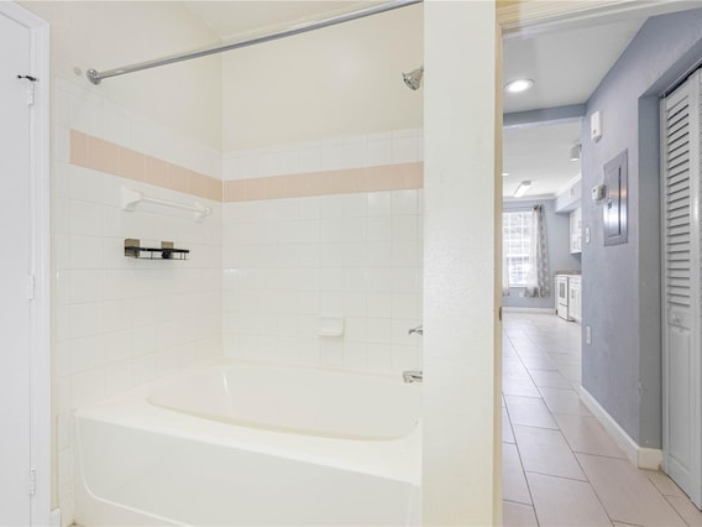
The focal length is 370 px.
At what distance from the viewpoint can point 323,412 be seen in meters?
2.13

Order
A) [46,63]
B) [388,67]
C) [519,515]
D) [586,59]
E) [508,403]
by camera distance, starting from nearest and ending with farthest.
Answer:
[46,63] < [519,515] < [388,67] < [586,59] < [508,403]

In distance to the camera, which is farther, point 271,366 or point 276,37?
point 271,366

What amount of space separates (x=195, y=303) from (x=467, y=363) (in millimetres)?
1826

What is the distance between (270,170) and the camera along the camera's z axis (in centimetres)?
244

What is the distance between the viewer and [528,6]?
1.31 meters

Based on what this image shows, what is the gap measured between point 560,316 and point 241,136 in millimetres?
7250

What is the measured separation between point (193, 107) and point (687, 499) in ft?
11.2

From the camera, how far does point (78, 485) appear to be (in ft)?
5.20

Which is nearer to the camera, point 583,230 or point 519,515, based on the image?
point 519,515

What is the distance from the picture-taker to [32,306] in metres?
1.46

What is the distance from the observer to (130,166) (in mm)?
1886

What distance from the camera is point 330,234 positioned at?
90.7 inches

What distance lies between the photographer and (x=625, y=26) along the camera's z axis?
2.25 metres

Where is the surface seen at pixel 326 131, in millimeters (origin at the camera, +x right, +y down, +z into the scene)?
(-151, -811, 2303)

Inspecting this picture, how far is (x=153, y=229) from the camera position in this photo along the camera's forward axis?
2.01 meters

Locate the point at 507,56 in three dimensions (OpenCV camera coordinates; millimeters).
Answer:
(1051, -1397, 2557)

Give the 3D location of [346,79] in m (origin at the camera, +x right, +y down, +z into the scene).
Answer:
(-0.03, -1.10, 2.24)

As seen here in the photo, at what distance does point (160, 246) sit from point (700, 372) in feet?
9.23

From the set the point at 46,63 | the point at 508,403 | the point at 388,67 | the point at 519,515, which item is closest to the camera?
the point at 46,63

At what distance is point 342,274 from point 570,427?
196cm

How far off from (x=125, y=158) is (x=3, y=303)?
851mm

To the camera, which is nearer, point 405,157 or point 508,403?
point 405,157
